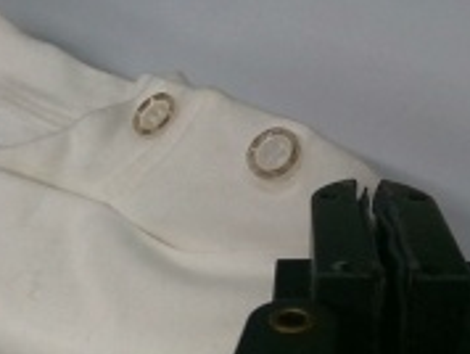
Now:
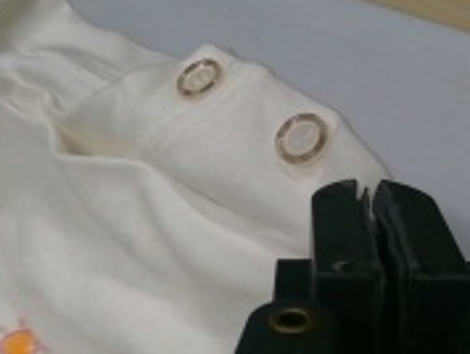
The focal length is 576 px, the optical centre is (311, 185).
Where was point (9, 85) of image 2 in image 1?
moved
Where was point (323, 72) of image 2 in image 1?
[161, 37]
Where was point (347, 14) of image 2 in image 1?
out of view
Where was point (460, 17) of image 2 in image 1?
out of view
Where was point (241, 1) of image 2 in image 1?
out of view
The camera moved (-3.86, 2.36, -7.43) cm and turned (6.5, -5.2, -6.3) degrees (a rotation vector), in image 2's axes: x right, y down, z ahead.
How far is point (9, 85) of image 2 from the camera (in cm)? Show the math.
Same point in image 1: it moved, so can't triangulate
Depth by eye ≈ 17.3 cm
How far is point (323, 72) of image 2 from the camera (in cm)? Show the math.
Same point in image 1: (161, 37)
Lens distortion: small
Without the rotation = (161, 37) rotated by (-6.5, 5.2, 6.3) degrees = (231, 95)
Disparity in x = 231 - 323 = -92 px
Pixels from centre = 231 - 311 = -80 px
Depth = (focal length · move right - pixels from centre · move ahead) / disparity = (576 · (-3.86) - (-80) · (-7.43)) / (-92) = (-2223.36 - 594.4) / (-92) = -2817.76 / (-92) = 30.6 cm
